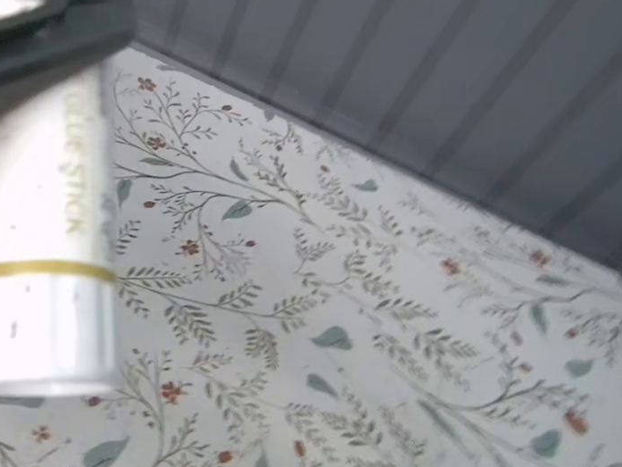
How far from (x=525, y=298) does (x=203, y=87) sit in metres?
0.317

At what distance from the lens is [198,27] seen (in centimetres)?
60.1

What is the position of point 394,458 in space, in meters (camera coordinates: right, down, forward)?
(0.046, 0.133, 0.430)

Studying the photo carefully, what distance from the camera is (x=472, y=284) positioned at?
1.846ft

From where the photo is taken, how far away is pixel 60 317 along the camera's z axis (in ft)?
0.265

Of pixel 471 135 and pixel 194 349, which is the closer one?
pixel 194 349

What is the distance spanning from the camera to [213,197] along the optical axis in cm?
50.2

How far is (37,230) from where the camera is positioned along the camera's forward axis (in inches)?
3.22

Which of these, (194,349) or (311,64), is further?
(311,64)

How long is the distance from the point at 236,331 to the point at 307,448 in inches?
3.22

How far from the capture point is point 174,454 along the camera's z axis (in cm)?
36.0

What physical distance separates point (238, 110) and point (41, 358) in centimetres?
52.4

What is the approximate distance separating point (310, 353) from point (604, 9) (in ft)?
1.059

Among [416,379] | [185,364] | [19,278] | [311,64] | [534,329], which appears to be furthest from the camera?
[311,64]

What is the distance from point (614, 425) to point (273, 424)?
25.6 centimetres

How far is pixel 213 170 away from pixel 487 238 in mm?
244

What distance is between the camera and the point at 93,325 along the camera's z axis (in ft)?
0.278

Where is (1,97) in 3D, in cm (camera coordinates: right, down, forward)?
(-4.4, -1.9, 7.8)

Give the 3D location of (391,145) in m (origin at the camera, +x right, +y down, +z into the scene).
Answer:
(0.069, -0.081, 0.645)

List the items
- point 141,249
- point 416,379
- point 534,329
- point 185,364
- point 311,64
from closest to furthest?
1. point 185,364
2. point 141,249
3. point 416,379
4. point 534,329
5. point 311,64

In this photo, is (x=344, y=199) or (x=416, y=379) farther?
(x=344, y=199)

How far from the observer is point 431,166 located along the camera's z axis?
653mm

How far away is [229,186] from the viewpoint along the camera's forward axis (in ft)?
1.696
